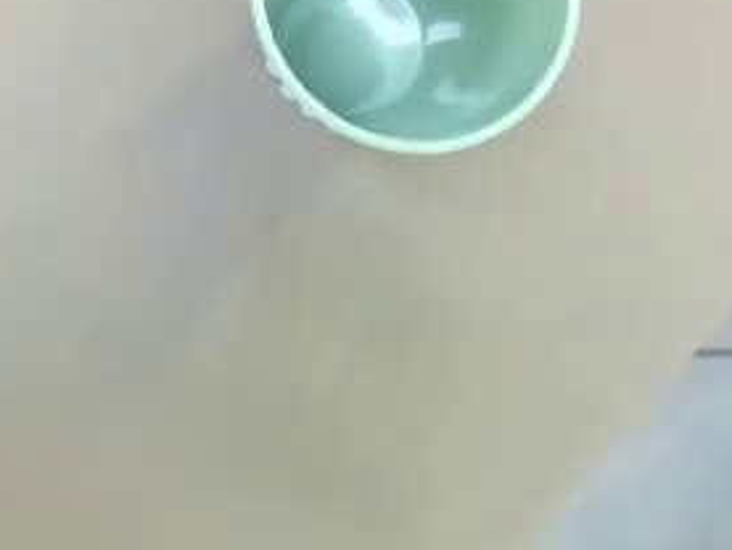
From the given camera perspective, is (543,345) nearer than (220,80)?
No

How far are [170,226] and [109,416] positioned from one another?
9.0 cm

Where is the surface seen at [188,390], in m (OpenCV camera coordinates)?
(-0.078, 0.050, 0.417)

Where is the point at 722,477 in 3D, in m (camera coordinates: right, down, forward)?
(0.579, 0.312, 1.451)

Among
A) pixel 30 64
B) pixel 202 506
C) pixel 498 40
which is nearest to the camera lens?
pixel 498 40

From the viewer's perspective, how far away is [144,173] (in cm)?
40.0

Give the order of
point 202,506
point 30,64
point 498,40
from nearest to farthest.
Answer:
point 498,40 → point 30,64 → point 202,506

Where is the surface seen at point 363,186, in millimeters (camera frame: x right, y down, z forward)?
(-1, -38, 414)

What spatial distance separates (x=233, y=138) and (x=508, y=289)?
138 millimetres

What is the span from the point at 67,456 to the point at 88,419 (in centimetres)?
2.1

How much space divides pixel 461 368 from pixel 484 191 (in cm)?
8.0

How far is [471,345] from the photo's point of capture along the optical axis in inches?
16.98

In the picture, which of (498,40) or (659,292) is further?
(659,292)

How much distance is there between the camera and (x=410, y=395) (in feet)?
1.416

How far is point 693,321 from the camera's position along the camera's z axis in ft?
1.461

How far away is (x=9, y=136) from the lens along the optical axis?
1.279 feet

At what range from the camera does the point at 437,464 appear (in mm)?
438

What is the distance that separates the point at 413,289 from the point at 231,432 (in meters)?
0.103

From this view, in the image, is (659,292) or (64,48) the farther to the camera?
(659,292)

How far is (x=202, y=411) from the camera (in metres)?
0.420

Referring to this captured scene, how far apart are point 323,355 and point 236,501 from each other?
7.9 centimetres

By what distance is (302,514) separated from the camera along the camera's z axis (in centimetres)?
43.3

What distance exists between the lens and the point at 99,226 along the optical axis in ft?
1.315
